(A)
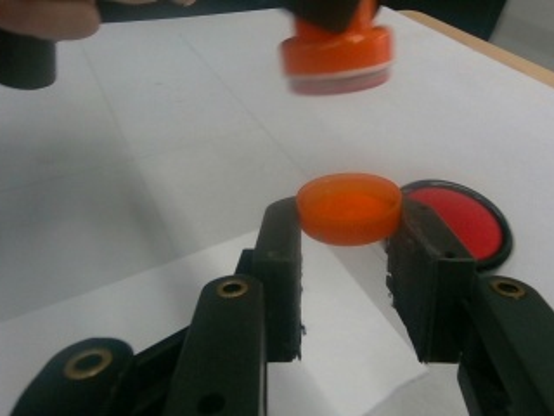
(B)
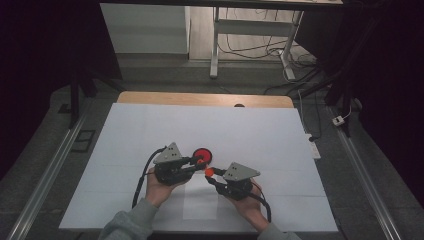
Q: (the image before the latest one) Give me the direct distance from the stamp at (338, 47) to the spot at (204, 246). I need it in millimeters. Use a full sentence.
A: A straight line from the stamp at (338, 47) to the spot at (204, 246) would be 140 mm long.
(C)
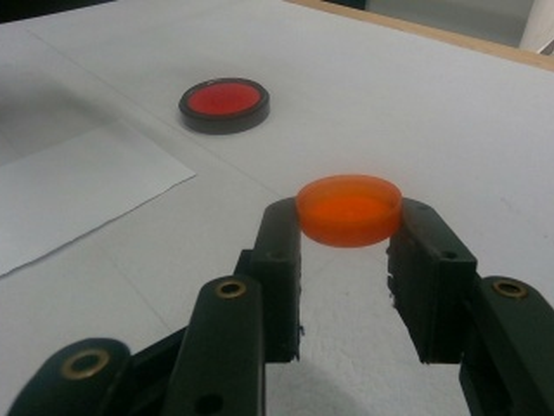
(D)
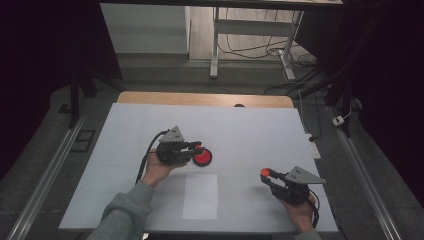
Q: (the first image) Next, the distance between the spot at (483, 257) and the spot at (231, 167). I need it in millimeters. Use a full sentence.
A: The Euclidean distance from the spot at (483, 257) to the spot at (231, 167) measures 157 mm.
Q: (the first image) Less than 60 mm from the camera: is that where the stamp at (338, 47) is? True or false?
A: false
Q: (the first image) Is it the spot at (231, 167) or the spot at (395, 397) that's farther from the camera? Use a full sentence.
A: Between the spot at (231, 167) and the spot at (395, 397), the object deeper in the scene is the spot at (231, 167).
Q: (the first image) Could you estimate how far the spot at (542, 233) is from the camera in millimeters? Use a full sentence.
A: The photo places the spot at (542, 233) at a depth of 207 mm.
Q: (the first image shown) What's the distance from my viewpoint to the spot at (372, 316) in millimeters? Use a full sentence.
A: The estimated depth of the spot at (372, 316) from the camera is 169 mm.
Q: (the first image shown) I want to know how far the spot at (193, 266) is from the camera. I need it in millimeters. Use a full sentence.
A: The distance from the camera to the spot at (193, 266) is 189 mm.
